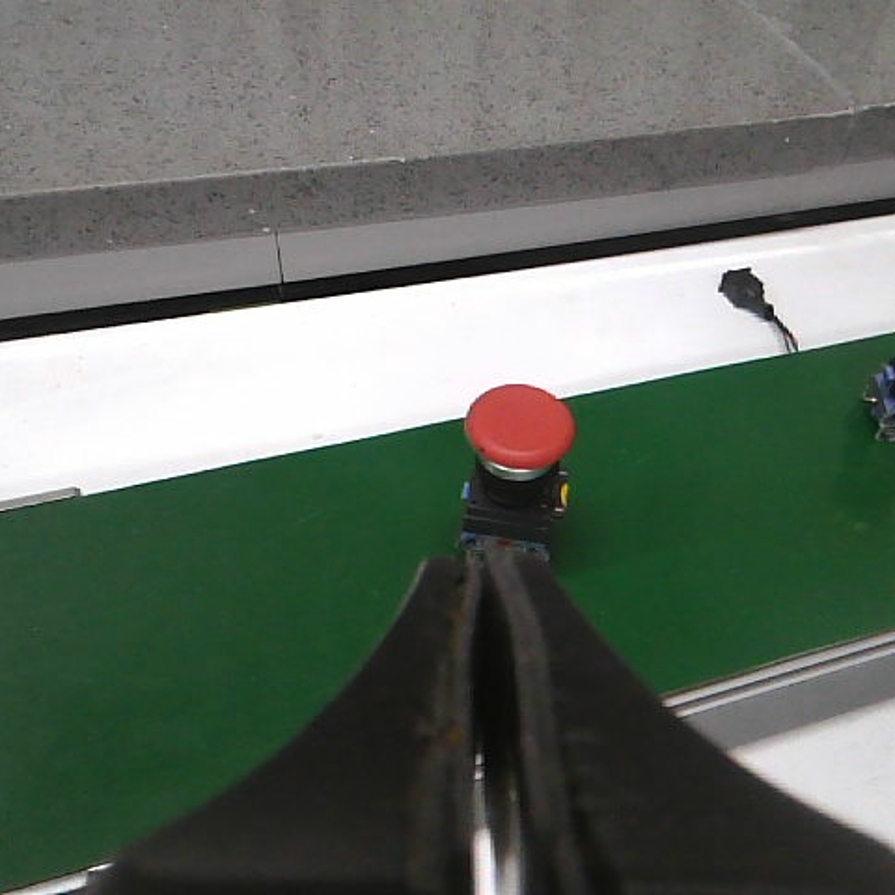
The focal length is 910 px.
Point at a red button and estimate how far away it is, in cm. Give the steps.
Position in the image: (519, 427)
Edge pixels: (469, 410), (570, 443)
Size in pixels = sqrt((570 - 469)^2 + (443 - 410)^2) = 106 px
Actual size ≈ 3.7 cm
Distance from the camera = focal length * actual size / size in pixels = 910 * 3.7 / 106 = 31.8 cm
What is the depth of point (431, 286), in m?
0.588
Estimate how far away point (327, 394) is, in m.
0.516
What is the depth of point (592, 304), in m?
0.583
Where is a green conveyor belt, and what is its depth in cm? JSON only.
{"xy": [96, 657], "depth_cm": 32.7}
